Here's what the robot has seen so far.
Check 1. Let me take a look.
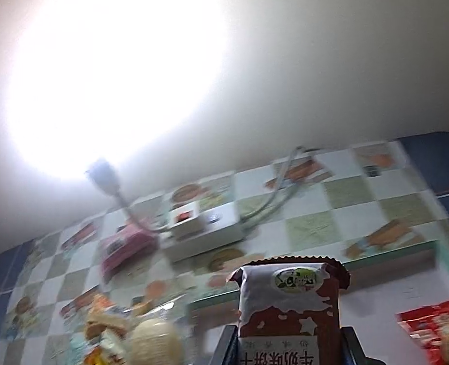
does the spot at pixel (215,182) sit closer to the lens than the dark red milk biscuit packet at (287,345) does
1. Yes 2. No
2.

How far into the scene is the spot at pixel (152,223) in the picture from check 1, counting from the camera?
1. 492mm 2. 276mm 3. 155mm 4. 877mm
1.

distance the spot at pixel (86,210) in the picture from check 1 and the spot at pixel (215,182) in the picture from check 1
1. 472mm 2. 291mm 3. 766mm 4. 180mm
2.

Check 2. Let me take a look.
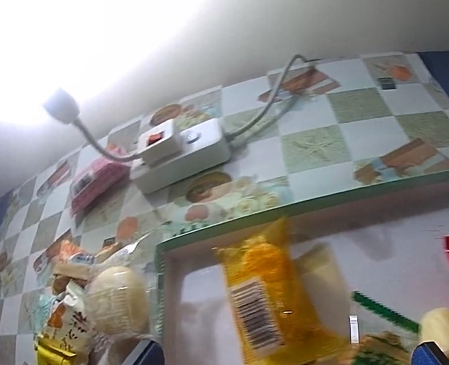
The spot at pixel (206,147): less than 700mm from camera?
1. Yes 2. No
1.

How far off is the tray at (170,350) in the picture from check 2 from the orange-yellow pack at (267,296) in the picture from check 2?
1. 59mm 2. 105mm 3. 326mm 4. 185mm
2.

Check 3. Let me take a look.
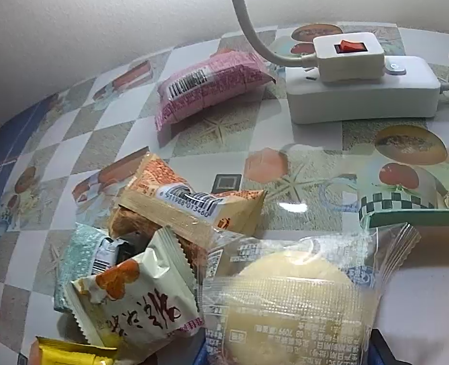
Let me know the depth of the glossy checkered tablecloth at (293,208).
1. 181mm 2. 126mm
1.

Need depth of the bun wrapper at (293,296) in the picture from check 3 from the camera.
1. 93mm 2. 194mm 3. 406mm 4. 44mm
1.

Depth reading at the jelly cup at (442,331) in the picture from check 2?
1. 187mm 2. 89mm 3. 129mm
3.

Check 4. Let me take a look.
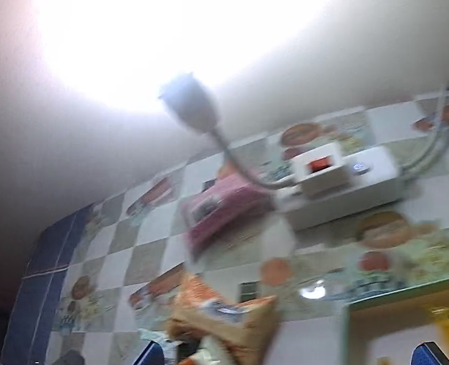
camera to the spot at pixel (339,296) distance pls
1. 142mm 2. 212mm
2.

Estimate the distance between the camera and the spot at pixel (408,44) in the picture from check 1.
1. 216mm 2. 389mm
2.

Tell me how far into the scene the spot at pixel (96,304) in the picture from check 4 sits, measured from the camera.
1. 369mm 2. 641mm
1.

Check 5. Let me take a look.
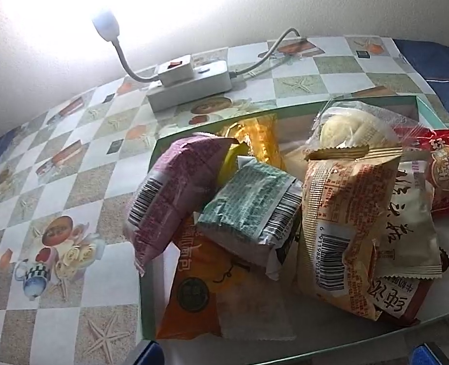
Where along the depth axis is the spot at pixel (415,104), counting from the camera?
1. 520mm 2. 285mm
2.

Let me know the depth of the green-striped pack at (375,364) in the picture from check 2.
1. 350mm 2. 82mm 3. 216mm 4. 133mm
4.

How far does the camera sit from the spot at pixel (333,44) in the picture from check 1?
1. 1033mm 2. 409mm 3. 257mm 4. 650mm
2.

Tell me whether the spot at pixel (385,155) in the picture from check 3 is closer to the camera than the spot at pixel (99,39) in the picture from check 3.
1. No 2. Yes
2.

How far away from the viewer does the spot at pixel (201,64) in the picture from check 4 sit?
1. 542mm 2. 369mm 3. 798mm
2.

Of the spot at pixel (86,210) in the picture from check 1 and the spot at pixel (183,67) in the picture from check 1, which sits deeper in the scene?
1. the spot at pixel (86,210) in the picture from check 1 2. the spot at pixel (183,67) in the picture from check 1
1.

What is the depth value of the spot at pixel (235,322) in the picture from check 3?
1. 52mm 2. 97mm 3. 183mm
2.

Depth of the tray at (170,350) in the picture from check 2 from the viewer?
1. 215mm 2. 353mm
1.

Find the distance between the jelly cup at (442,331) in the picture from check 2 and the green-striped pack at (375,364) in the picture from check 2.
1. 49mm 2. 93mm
1.

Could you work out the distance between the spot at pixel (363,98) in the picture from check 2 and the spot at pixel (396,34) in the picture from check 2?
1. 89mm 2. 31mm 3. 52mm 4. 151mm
4.

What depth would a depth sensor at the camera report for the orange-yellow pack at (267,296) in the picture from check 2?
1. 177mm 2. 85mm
1.

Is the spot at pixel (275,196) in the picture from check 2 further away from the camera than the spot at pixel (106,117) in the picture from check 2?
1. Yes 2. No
2.

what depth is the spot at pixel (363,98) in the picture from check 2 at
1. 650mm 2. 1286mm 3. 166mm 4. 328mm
4.

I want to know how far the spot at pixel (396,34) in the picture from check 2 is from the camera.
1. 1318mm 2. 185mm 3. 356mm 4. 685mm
3.

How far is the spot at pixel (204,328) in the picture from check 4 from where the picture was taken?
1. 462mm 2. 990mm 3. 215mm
3.

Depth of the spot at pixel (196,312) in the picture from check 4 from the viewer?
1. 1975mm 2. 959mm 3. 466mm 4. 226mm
4.

